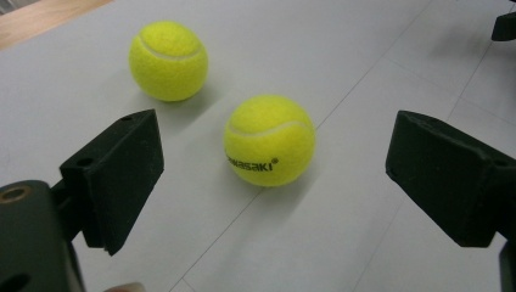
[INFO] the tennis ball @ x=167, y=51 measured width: 6.1 centimeters
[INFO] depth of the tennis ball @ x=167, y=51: 20.0 centimeters
